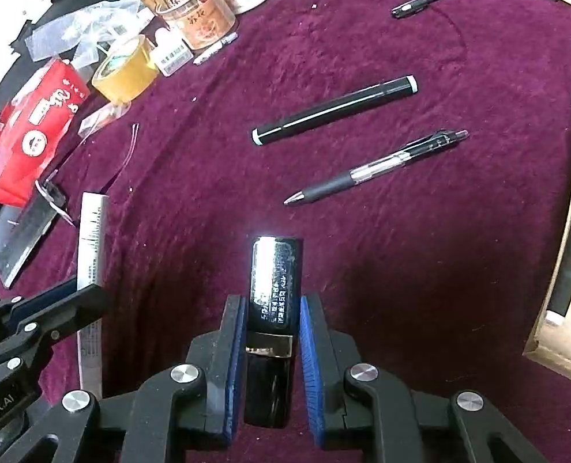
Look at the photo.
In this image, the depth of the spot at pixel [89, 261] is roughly 16.8 centimetres.
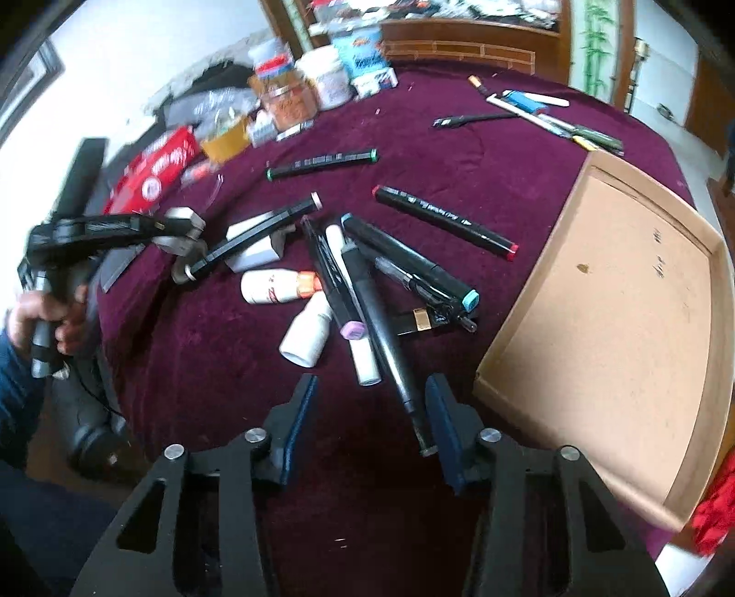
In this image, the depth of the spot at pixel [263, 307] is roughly 24.1 centimetres.
